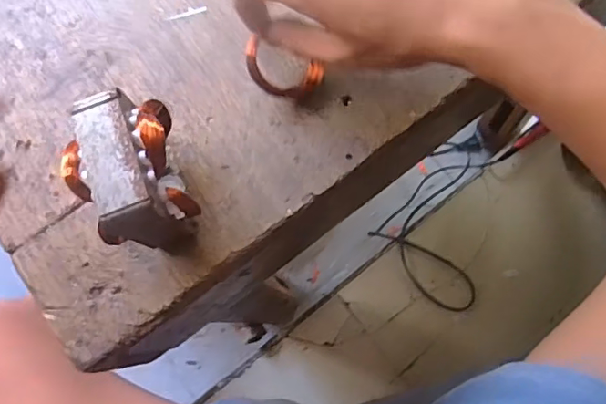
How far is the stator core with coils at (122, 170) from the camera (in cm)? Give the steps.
Opposite edges: (118, 88), (118, 245)
Real span ≈ 9.0 cm
Span in pixels = 245 − 88 = 157 px
Focal length ≈ 530 px
Distance = focal length × real span ÷ span in pixels = 530 × 9.0 ÷ 157 = 30.4 cm
